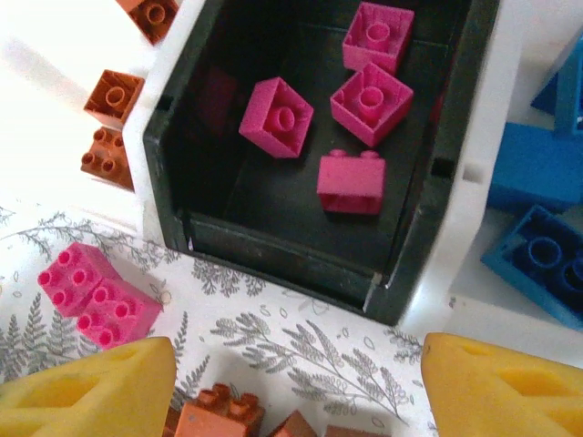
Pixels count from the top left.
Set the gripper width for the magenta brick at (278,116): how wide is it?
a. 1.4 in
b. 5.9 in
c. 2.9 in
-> a.
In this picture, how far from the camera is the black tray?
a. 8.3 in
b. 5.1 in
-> a.
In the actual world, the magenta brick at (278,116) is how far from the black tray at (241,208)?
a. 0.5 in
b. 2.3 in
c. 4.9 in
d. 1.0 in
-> b.
